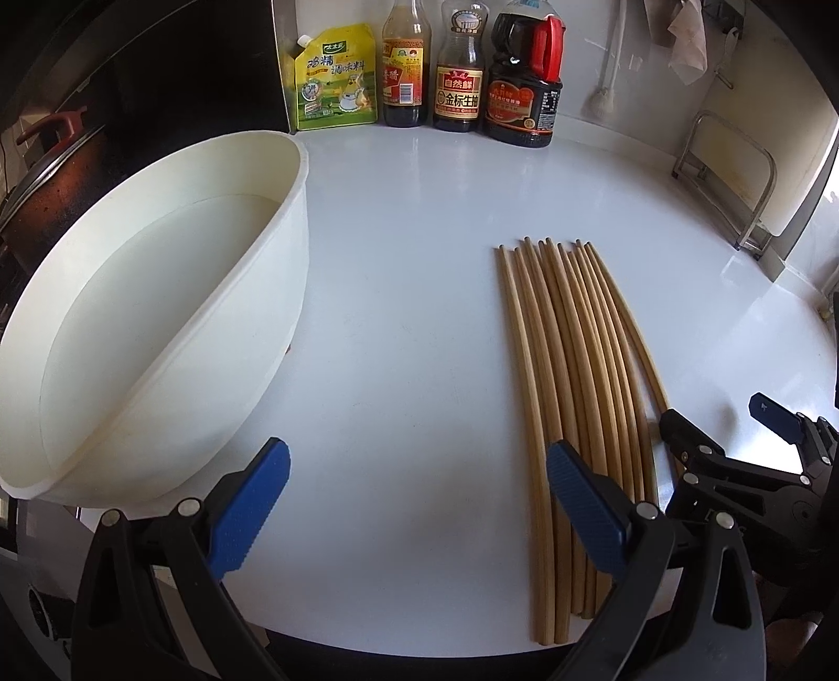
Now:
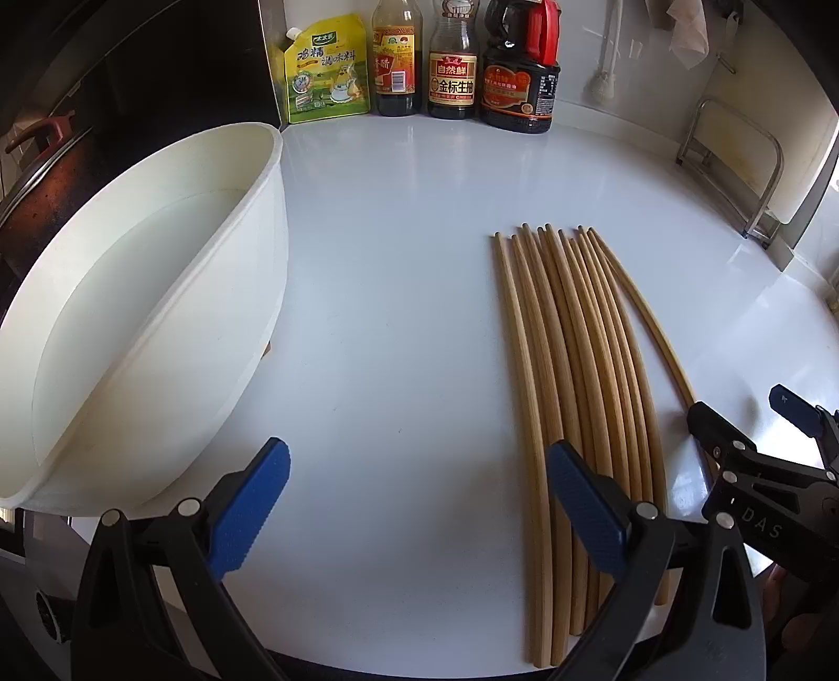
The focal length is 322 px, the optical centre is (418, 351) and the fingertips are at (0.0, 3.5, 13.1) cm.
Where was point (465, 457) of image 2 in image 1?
[472, 452]
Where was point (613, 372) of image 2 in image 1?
[607, 377]
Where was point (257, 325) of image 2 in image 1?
[283, 326]
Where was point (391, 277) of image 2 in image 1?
[402, 284]
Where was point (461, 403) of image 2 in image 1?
[468, 403]
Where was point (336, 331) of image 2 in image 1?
[352, 334]
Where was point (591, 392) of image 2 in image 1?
[587, 395]
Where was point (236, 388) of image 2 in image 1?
[261, 385]
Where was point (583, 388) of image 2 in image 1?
[580, 392]
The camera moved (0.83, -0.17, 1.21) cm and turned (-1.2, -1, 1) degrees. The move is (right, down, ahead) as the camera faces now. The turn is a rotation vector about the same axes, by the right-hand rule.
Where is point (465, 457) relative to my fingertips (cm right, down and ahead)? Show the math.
Match in image 1: (472, 452)
Lens distortion: too large to triangulate
Estimated depth ≈ 12.6 cm
Right of the camera ≈ 1.9 cm
Down from the camera ≈ 4.3 cm
Offset = (right, down, depth) - fingertips = (1.9, 4.3, 12.6) - (0.0, 3.5, 13.1) = (1.9, 0.8, -0.5) cm
Between the fingers? yes
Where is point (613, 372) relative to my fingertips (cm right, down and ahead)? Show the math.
Match in image 1: (607, 377)
Lens distortion: too large to triangulate
Estimated depth ≈ 13.8 cm
Right of the camera ≈ 9.6 cm
Down from the camera ≈ 1.1 cm
Offset = (right, down, depth) - fingertips = (9.6, 1.1, 13.8) - (0.0, 3.5, 13.1) = (9.6, -2.4, 0.7) cm
Between the fingers? no
